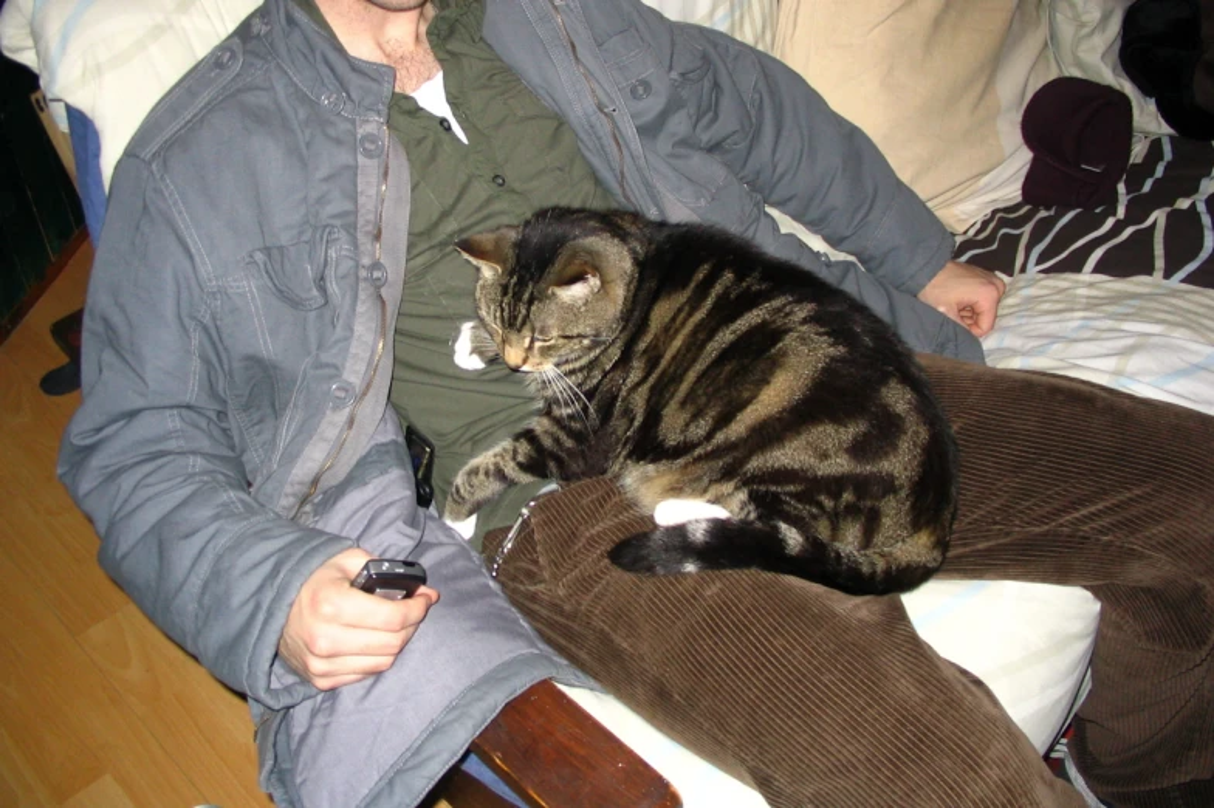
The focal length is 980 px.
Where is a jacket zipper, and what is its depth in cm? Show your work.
Position in the image: (372, 370)
Endpoints: (298, 516), (387, 135)
Apparent size = √((387 - 298)² + (516 - 135)²) = 391 px
Physical size ≈ 37.0 cm
Depth = focal length · physical size / apparent size = 980 · 37.0 / 391 = 92.7 cm
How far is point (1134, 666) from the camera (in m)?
0.944
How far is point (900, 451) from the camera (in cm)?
89.8
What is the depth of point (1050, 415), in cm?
95.3
